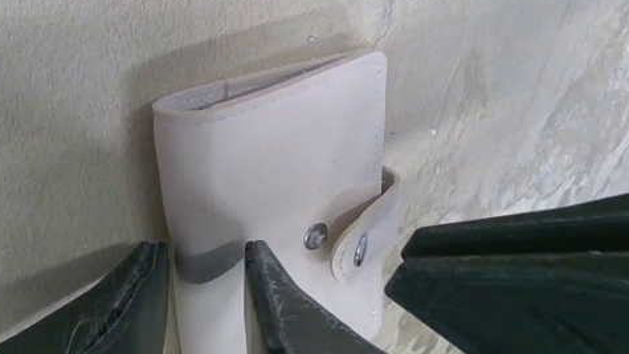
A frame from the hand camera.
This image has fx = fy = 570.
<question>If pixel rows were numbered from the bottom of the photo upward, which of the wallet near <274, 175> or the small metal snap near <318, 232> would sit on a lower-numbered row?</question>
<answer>the small metal snap</answer>
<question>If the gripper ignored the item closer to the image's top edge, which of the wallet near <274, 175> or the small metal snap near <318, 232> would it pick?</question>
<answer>the small metal snap</answer>
